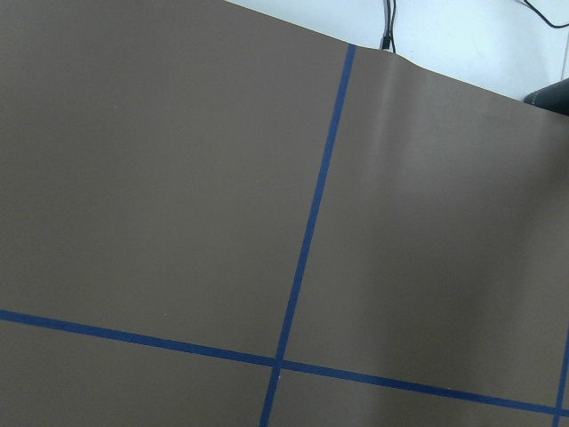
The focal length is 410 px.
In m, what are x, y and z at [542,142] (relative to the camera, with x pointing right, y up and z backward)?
(0.355, 0.100, -0.565)

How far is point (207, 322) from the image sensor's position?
0.467 meters

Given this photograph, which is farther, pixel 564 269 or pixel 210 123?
pixel 564 269

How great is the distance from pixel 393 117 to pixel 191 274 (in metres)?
0.312

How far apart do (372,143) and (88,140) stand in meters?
0.328

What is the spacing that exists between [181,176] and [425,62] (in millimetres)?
434

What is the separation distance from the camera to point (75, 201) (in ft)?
1.449

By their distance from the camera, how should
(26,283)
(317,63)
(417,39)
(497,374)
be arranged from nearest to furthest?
1. (26,283)
2. (317,63)
3. (497,374)
4. (417,39)

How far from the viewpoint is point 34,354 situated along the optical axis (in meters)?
0.430

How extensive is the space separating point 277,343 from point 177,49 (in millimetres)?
357

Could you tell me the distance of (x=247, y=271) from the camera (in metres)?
0.477

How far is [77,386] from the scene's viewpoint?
0.437m

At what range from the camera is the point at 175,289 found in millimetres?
460

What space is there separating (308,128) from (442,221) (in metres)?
0.211

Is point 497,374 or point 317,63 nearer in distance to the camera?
point 317,63

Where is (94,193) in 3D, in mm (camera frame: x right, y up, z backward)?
(-205, 24, -446)

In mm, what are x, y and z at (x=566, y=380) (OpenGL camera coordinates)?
(389, -227, -565)

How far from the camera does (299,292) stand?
49.0cm

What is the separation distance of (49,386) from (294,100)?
0.414 m

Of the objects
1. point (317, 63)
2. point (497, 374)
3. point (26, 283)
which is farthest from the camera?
point (497, 374)

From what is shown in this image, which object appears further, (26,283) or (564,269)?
(564,269)

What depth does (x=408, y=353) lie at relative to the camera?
1.696 ft

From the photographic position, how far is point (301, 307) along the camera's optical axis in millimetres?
490
